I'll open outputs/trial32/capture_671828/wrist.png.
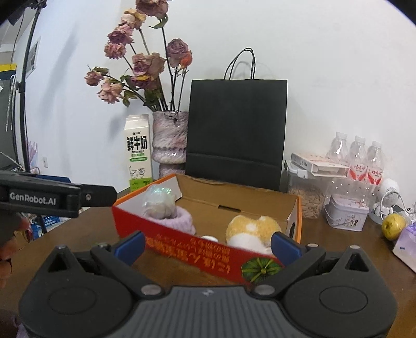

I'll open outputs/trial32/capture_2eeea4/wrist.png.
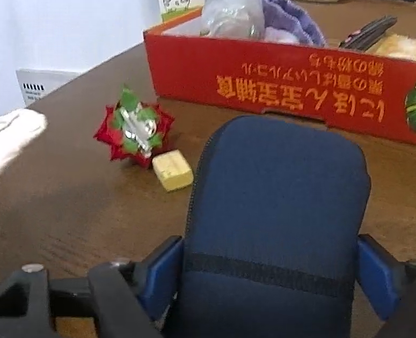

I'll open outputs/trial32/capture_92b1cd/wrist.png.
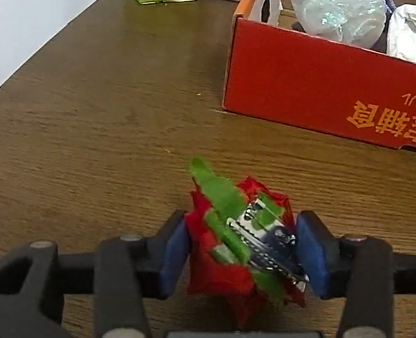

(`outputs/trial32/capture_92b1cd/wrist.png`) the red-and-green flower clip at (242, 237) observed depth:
14.1 centimeters
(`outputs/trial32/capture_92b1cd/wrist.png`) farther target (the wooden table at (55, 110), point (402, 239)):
The wooden table at (55, 110)
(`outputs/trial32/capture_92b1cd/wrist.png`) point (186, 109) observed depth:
28.5 centimeters
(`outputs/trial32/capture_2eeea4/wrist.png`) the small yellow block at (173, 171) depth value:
27.6 centimeters
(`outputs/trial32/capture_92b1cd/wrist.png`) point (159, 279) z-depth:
10.3 centimeters
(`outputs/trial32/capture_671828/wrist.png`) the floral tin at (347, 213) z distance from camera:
37.0 centimeters
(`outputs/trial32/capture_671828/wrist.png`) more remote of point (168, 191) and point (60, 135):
Point (60, 135)
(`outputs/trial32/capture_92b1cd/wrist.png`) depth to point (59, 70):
30.7 centimeters
